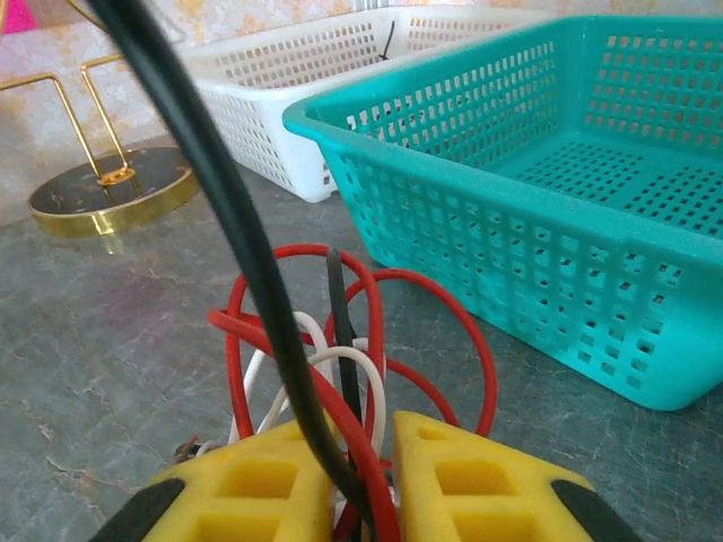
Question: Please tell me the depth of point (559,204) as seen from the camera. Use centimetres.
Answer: about 14.1 cm

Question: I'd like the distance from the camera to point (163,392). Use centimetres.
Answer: about 22.9 cm

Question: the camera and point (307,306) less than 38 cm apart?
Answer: yes

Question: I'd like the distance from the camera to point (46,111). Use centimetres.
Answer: about 46.6 cm

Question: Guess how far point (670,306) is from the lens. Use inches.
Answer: about 5.5 in

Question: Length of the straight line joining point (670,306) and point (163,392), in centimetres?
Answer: about 22.8 cm

